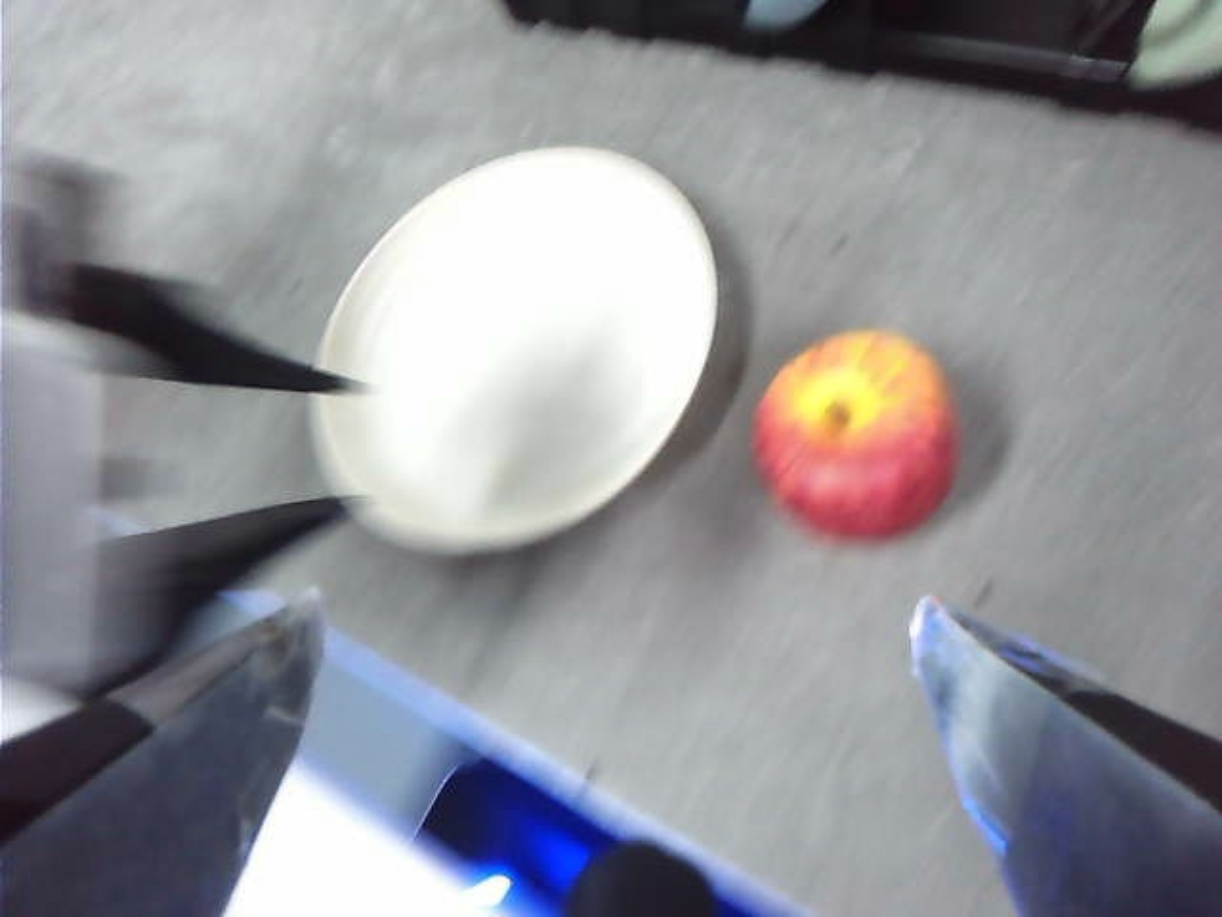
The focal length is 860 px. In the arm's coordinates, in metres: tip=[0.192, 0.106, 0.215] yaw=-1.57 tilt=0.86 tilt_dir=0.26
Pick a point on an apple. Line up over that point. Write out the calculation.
Apple: pixel (854, 444)
Where the gripper would land: (783, 770)
Gap right in the image ≈ 0.039 m
Gap up in the image ≈ 0.095 m
Image right, in the arm's axes = (cos(yaw), sin(yaw)) = (cos(-1.57), sin(-1.57)) = (0.001, -1.000)
Image up, in the arm's axes = (-sin(yaw), cos(yaw)) = (1.000, 0.001)
Move = gap right × image right + gap up × image up = 0.039 × (0.001, -1.000) + 0.095 × (1.000, 0.001) = (0.095, -0.039) m
Target = tip + move = (0.192, 0.106) + (0.095, -0.039) = (0.287, 0.067) m
Length of the move = √(0.095² + (-0.039)²) = 0.103 m
Already lined up (within 0.02 m)? 0.103 ≥ 0.02, so no
